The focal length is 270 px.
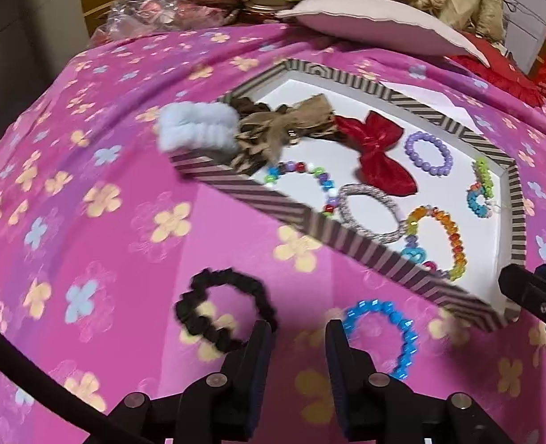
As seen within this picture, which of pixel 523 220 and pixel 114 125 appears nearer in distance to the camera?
pixel 523 220

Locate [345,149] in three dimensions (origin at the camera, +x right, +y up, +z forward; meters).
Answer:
(0.074, 0.077, 0.272)

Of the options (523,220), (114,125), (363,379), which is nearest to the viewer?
(363,379)

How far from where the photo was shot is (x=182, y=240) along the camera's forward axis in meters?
0.215

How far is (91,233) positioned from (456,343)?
0.332m

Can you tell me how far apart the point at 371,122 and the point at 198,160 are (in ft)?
0.596

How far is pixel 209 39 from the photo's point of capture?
0.499m

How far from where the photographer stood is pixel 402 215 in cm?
21.8

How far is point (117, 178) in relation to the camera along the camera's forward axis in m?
0.253

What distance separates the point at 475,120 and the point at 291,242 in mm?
398

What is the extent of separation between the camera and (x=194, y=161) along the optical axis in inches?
8.80

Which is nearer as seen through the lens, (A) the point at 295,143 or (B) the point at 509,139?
(A) the point at 295,143

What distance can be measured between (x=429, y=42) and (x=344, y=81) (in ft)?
0.917

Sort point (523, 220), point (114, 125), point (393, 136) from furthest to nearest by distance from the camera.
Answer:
point (114, 125) → point (393, 136) → point (523, 220)

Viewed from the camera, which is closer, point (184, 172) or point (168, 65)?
point (184, 172)

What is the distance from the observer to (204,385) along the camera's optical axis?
7.1cm

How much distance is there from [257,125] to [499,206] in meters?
0.278

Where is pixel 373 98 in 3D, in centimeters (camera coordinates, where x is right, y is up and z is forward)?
(12.5, 16.5, 31.6)

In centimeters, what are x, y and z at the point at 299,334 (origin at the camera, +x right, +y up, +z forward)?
(1.7, -7.5, 17.2)

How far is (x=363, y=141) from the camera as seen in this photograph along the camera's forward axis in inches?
9.93

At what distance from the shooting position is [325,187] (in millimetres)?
235

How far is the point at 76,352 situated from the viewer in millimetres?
159

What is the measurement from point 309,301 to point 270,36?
0.514 metres
